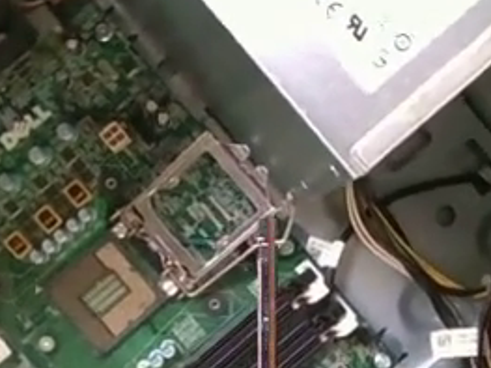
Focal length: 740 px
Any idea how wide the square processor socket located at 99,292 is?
About 43 millimetres.
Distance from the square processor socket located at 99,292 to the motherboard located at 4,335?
approx 50 millimetres
